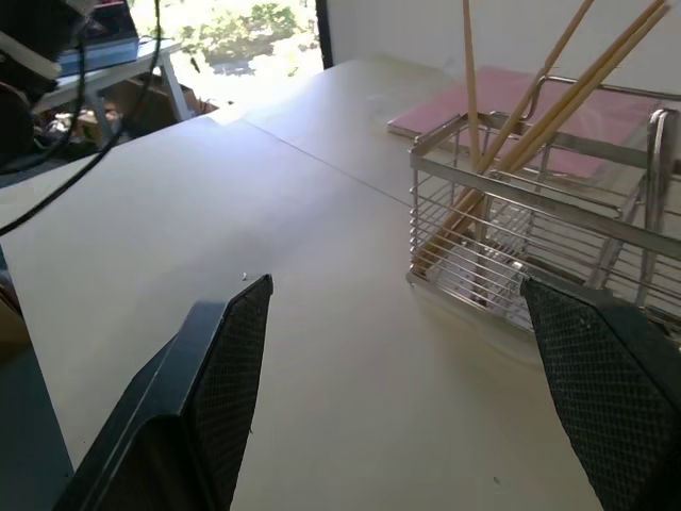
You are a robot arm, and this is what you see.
Checking: how far is the spot at (119, 325) from my camera right now (cm)? A rough figure will do. Leave out the unit.
38
ok so the spot at (168, 360) and the spot at (564, 112), which one is further away from the camera in this shot
spot at (564, 112)
The spot at (497, 170) is how far from the camera (cm)? A rough figure will do. Leave out the unit.
30
Compute the depth difference, the spot at (279, 210) minus the spot at (409, 312). [cm] A rough figure will do. Leave out the unit.
14
